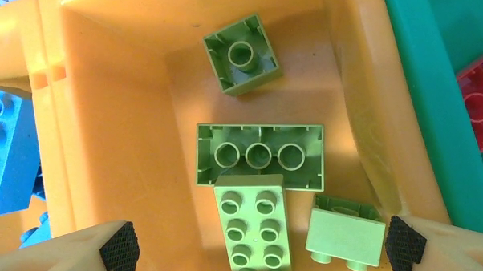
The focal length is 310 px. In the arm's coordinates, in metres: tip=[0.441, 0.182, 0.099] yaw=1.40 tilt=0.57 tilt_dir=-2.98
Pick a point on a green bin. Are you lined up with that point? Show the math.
Green bin: pixel (417, 11)
Where the gripper would land: (284, 203)
Gap right in the picture ≈ 0.050 m
Gap up in the picture ≈ 0.069 m
Picture right, in the arm's axes = (cos(yaw), sin(yaw)) = (cos(1.40), sin(1.40)) = (0.170, 0.985)
Picture up, in the arm's axes = (-sin(yaw), cos(yaw)) = (-0.985, 0.170)
Move = gap right × picture right + gap up × picture up = 0.050 × (0.170, 0.985) + 0.069 × (-0.985, 0.170) = (-0.059, 0.061) m
New position = tip + move = (0.441, 0.182) + (-0.059, 0.061) = (0.382, 0.243) m
Length of the move = √((-0.059)² + 0.061²) = 0.085 m
Lined up (within 0.02 m)? 0.085 ≥ 0.02, so no
